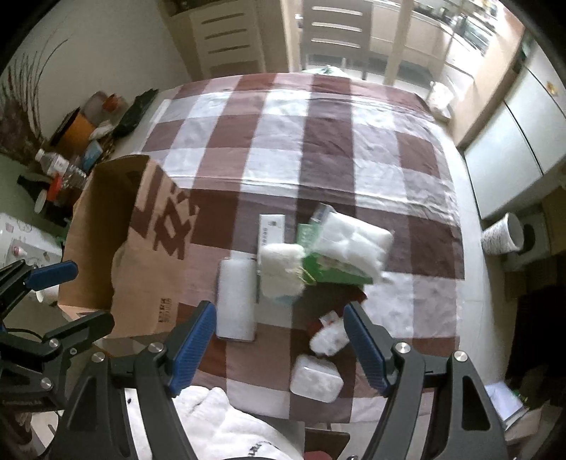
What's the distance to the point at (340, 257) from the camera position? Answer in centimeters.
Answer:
26.9
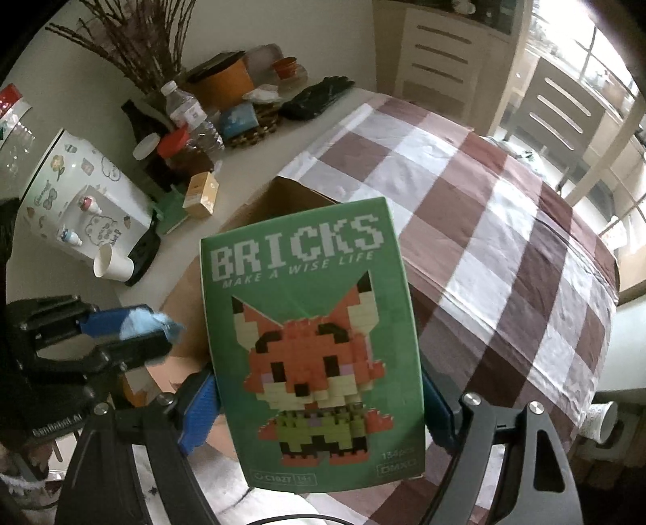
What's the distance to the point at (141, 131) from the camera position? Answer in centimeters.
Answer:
40.4
